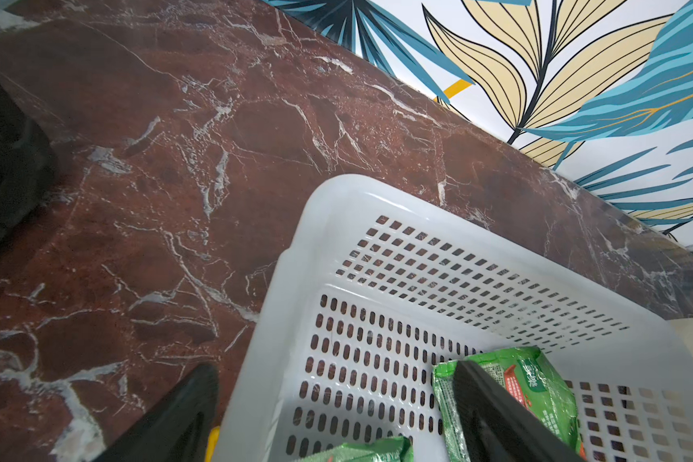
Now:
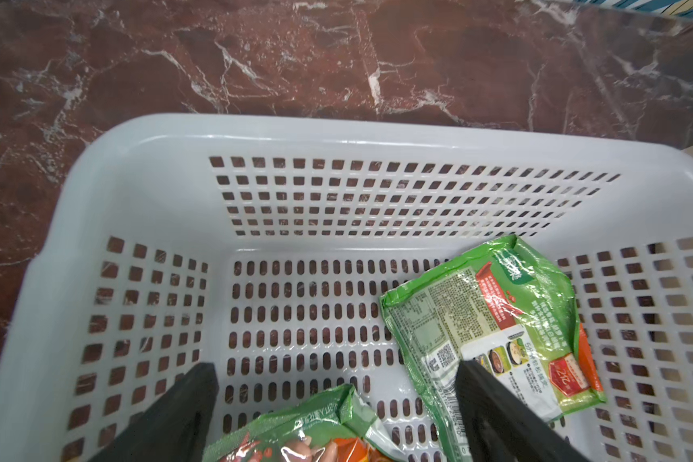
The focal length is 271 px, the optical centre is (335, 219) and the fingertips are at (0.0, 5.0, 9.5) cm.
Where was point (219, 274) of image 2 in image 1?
[309, 301]
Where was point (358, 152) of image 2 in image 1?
[468, 244]
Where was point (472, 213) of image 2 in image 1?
[509, 316]
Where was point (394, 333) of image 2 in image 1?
[440, 403]
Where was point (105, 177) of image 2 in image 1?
[328, 207]
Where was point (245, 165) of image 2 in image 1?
[398, 229]
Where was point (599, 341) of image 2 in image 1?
[594, 460]
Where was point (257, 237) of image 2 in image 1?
[348, 280]
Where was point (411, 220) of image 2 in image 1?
[463, 305]
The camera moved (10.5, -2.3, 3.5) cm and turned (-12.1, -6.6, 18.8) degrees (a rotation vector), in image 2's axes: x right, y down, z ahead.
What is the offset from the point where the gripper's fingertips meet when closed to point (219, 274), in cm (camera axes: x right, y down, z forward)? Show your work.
Same point in image 1: (309, 301)
Lens distortion: small
Without the rotation = (309, 301) rotated by (12.1, 6.6, -18.8) degrees = (358, 241)
Disparity in x = 358 − 219 = 139 px
Pixels from centre = 358 − 335 = 23 px
Depth = (focal length × move right − pixels from centre × move ahead) / disparity = (271 × 10.5 − 23 × 3.5) / 139 = (2845.5 − 80.5) / 139 = 2765 / 139 = 19.9 cm
Right of the camera ≈ -8.5 cm
Down from the camera ≈ 3.8 cm
Offset = (right, down, depth) − fingertips = (-8.5, 3.8, 19.9) − (0.0, 5.0, 9.5) = (-8.5, -1.2, 10.4) cm
Would the fingertips close on that exact spot? no
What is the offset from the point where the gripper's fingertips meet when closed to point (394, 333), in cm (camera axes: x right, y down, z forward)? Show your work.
Same point in image 1: (440, 403)
Lens distortion: small
Without the rotation = (440, 403) rotated by (12.1, 6.6, -18.8) degrees = (509, 293)
Disparity in x = 509 − 394 = 115 px
Pixels from centre = 509 − 335 = 174 px
Depth = (focal length × move right − pixels from centre × move ahead) / disparity = (271 × 10.5 − 174 × 3.5) / 115 = (2845.5 − 609) / 115 = 2236.5 / 115 = 19.4 cm
Right of the camera ≈ 4.2 cm
Down from the camera ≈ 7.7 cm
Offset = (right, down, depth) − fingertips = (4.2, 7.7, 19.4) − (0.0, 5.0, 9.5) = (4.2, 2.7, 9.9) cm
Would the fingertips close on that exact spot? no
